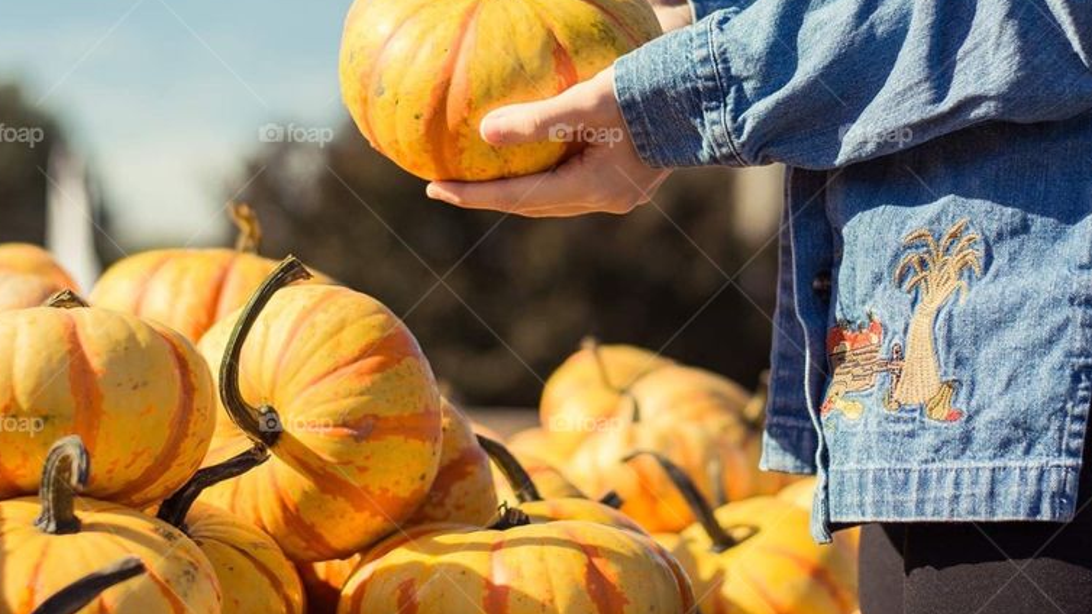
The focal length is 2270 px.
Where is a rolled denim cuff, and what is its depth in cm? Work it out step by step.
Position in the image: (675, 100)
Edges: (661, 36), (690, 164)
Size in the image = √((690 - 661)² + (164 - 36)²) = 131 px
Real size ≈ 6.4 cm
Distance from the camera = focal length · real size / size in the image = 2270 · 6.4 / 131 = 110.9 cm
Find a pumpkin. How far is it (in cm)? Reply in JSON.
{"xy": [55, 397], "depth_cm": 114.9}
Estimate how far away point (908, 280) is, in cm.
108.3
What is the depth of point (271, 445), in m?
1.267
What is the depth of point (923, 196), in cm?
108.6
